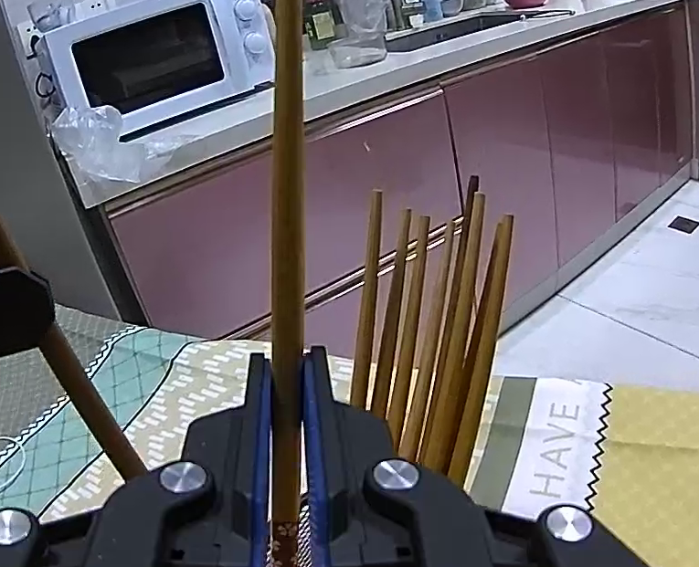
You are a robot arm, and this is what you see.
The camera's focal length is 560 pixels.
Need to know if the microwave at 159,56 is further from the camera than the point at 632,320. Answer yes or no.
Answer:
No
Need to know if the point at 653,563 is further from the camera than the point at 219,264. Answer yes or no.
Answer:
No
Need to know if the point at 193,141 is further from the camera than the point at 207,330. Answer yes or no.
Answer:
No
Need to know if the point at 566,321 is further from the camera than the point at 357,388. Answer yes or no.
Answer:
Yes
